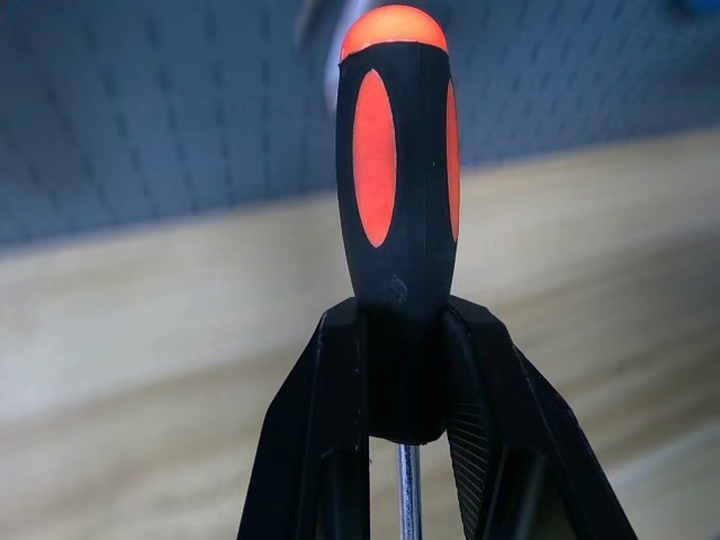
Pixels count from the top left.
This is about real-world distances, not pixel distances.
the spot at pixel (439, 42) to the spot at pixel (640, 416) straight line: 0.291m
camera-to-spot at pixel (549, 56) distance: 0.288m
closer: the spot at pixel (23, 384) or the spot at pixel (466, 444): the spot at pixel (466, 444)
the spot at pixel (439, 42) camera range: 0.085m
sensor-to-spot at pixel (57, 125) distance: 0.228m
farther from lens, the spot at pixel (640, 416) or the spot at pixel (250, 57): the spot at pixel (640, 416)
estimated 3D distance, the spot at pixel (57, 125) to the spot at pixel (549, 56): 0.296m
